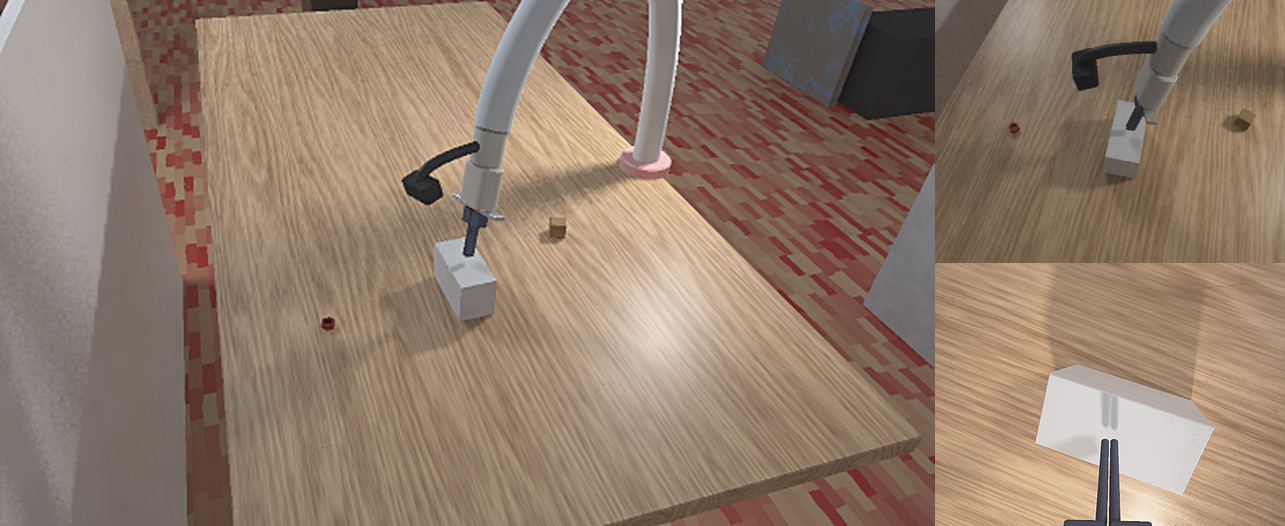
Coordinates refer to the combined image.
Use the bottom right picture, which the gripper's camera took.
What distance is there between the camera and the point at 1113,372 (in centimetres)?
17.6

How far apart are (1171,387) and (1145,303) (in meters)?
0.071

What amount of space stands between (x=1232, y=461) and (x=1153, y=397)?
0.103 m

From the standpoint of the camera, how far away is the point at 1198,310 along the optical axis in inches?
6.07

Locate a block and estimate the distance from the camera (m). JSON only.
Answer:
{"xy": [1128, 416], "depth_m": 0.122}

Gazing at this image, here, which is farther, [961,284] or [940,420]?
[940,420]

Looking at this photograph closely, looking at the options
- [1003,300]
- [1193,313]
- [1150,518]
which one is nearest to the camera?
[1193,313]

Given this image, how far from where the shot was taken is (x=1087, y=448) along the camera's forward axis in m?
0.131

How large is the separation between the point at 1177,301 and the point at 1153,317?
0.021 metres

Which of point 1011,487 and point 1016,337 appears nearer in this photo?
point 1016,337

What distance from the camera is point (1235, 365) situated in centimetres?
15.9

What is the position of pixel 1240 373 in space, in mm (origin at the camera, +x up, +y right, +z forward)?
(16, 104, 160)

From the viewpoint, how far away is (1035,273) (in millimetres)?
166

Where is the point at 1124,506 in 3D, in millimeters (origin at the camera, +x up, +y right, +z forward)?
(-115, 15, 207)

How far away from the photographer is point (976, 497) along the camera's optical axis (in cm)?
23.5

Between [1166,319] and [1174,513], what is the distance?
0.600 ft

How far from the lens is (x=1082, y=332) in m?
0.171

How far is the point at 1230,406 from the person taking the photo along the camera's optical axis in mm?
167
